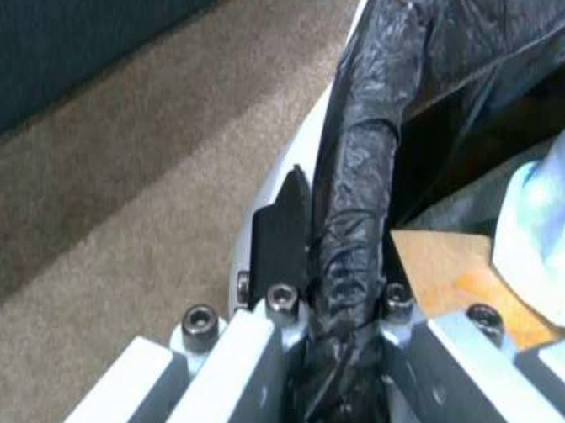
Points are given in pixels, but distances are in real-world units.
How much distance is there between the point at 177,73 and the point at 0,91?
0.990 ft

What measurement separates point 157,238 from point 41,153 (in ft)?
0.477

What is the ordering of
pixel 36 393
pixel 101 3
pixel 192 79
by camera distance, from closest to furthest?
1. pixel 101 3
2. pixel 36 393
3. pixel 192 79

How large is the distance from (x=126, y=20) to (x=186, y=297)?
227 millimetres

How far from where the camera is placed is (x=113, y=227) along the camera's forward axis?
1.404ft

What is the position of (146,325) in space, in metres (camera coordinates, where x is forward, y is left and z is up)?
(0.403, 0.134, -0.084)

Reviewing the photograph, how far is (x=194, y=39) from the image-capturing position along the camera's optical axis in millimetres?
540

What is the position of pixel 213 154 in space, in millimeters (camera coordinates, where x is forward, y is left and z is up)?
(488, 83, 51)

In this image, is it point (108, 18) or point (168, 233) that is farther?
point (168, 233)

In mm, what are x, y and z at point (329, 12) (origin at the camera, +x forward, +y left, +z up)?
(616, -70, 226)

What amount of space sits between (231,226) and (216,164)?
6.2cm

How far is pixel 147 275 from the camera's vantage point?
16.54 inches

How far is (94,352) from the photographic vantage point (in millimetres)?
383

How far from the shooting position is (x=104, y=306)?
0.399 metres

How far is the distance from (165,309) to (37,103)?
0.207 m

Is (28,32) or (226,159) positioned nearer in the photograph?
(28,32)

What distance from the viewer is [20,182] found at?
420 mm

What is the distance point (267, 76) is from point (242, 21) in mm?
79

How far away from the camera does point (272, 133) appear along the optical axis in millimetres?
518

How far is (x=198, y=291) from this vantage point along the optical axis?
0.428 m

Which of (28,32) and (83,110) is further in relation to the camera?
(83,110)

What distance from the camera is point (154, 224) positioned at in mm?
441

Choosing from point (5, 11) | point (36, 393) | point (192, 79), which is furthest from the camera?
point (192, 79)
